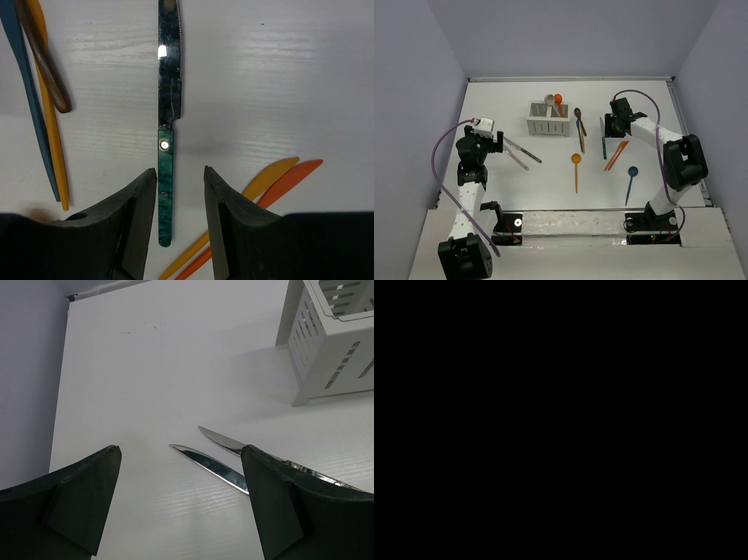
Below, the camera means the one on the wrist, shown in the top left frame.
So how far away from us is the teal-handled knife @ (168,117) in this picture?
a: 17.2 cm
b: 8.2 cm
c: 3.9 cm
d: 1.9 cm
a
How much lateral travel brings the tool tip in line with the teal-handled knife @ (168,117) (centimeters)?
left by 0.9 cm
